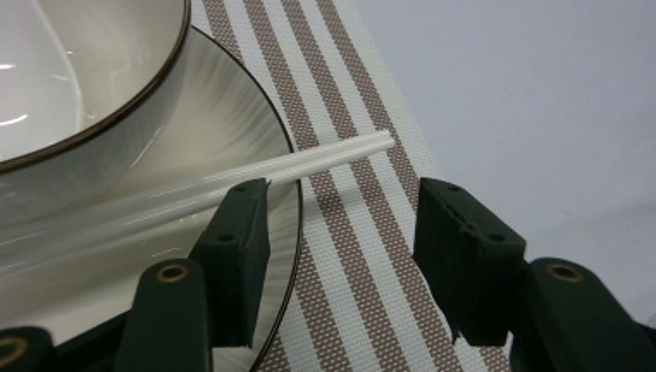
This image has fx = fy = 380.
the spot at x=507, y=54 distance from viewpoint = 26.4 centimetres.
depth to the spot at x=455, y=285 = 7.6 centimetres.
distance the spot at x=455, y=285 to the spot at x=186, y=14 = 9.6 centimetres.
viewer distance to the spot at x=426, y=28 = 25.0 centimetres.
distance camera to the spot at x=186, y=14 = 10.1 centimetres.
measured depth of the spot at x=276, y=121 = 14.2 centimetres.
